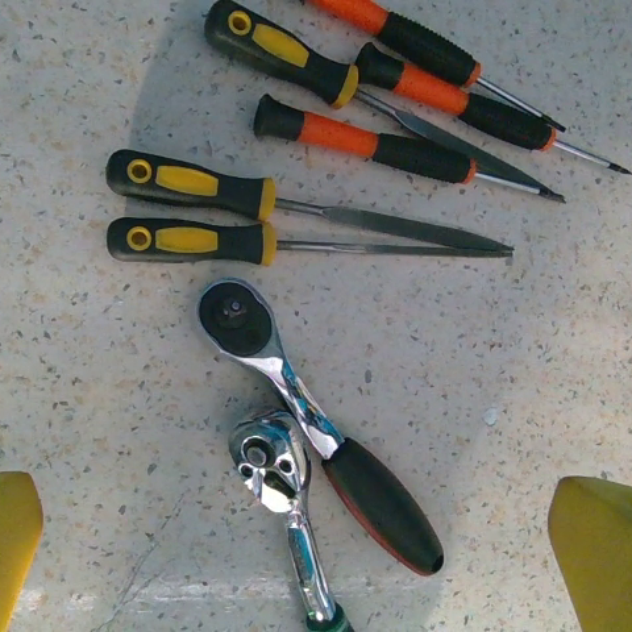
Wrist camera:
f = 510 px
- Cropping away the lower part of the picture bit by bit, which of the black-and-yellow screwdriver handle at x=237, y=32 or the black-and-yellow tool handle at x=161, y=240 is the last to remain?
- The black-and-yellow screwdriver handle
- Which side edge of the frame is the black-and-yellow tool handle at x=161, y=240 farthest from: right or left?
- Right
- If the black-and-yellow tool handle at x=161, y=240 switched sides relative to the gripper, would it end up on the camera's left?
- No
